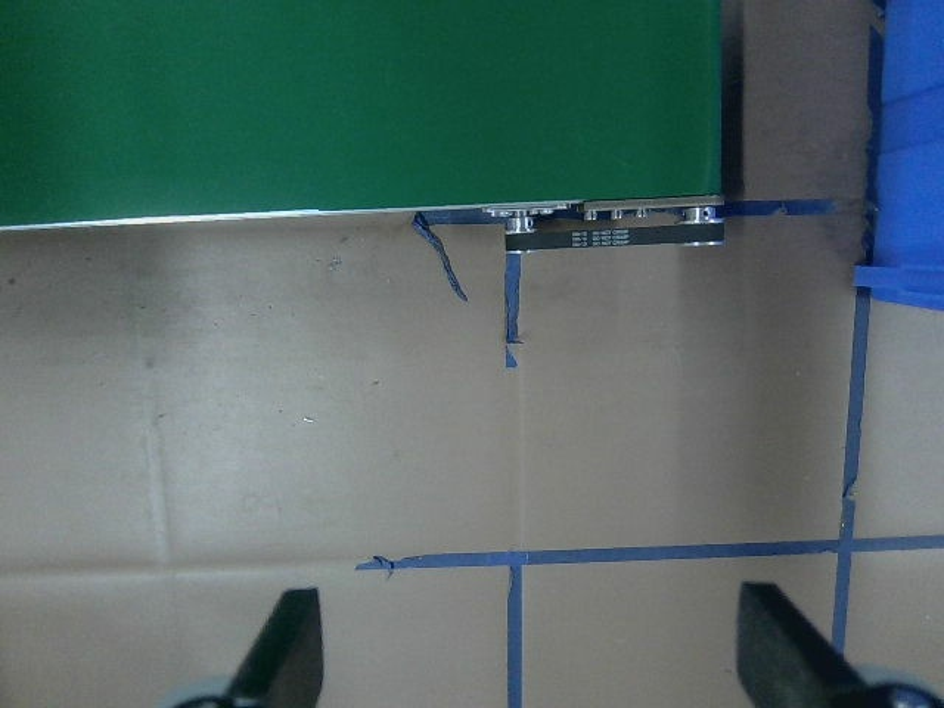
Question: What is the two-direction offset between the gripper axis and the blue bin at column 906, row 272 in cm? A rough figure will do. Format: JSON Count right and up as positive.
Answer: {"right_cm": 24, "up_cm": 8}

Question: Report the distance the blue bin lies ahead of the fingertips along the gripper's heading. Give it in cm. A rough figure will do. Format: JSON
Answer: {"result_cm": 26}

